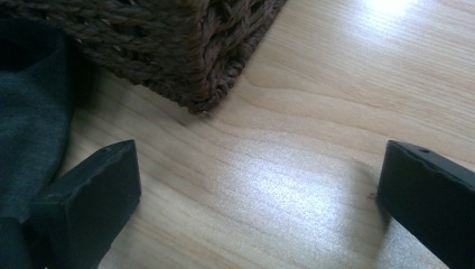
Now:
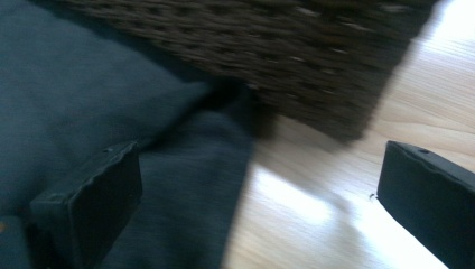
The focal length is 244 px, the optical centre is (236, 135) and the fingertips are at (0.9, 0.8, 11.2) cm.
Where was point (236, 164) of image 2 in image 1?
[46, 143]
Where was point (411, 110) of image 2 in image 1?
[286, 74]
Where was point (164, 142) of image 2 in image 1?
out of view
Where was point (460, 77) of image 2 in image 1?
[341, 39]
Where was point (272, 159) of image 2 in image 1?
[113, 138]
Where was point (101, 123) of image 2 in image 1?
out of view
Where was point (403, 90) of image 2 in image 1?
[281, 52]
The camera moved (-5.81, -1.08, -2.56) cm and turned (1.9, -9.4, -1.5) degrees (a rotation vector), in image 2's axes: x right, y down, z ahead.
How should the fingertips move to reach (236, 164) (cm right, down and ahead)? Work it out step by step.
Same point in image 1: (46, 143)
Lens distortion: small
Corrected for the turn = (46, 143) rotated by (-1.9, 9.4, 1.5) degrees = (103, 146)
Disparity in x = 103 - 236 = -133 px
Pixels from centre = 103 - 236 = -133 px
Depth = (focal length × move right - pixels from centre × move ahead) / disparity = (244 × (-5.81) - (-133) × (-2.56)) / (-133) = (-1417.64 - 340.48) / (-133) = -1758.12 / (-133) = 13.2 cm
Right of the camera = (x - centre x) × depth / focal length = (236 - 236) × 13.2 / 244 = 0.0 cm
Down from the camera = (y - centre y) × depth / focal length = (164 - 135) × 13.2 / 244 = 1.6 cm
Offset = (right, down, depth) - fingertips = (0.0, 1.6, 13.2) - (0.9, 0.8, 11.2) = (-0.9, 0.8, 2.0) cm
Is that point where the fingertips would close? no
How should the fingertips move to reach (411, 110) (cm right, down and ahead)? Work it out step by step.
Same point in image 1: (286, 74)
Lens distortion: small
Corrected for the turn = (286, 74) rotated by (-1.9, 9.4, 1.5) degrees = (331, 82)
Disparity in x = 331 - 411 = -80 px
Pixels from centre = 331 - 236 = 95 px
Depth = (focal length × move right - pixels from centre × move ahead) / disparity = (244 × (-5.81) - 95 × (-2.56)) / (-80) = (-1417.64 - (-243.2)) / (-80) = -1174.44 / (-80) = 14.7 cm
Right of the camera ≈ 10.7 cm
Down from the camera ≈ -1.5 cm
Offset = (right, down, depth) - fingertips = (10.7, -1.5, 14.7) - (0.9, 0.8, 11.2) = (9.8, -2.3, 3.5) cm
Is that point where the fingertips would close? no
